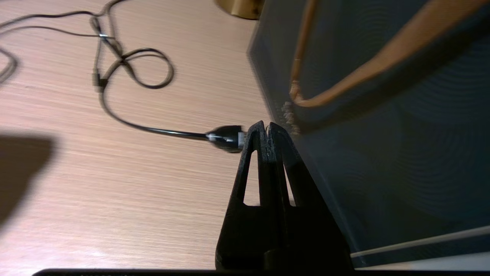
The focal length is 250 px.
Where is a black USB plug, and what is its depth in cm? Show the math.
Position in the image: (225, 136)
Endpoints: (225, 125), (225, 150)
Apparent span = 150 − 125 = 25 px
Actual span ≈ 2.9 cm
Distance from the camera = focal length × actual span ÷ apparent span = 250 × 2.9 ÷ 25 = 29.0 cm
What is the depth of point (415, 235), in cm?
15.7
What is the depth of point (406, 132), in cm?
15.4
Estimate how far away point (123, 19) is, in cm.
37.1
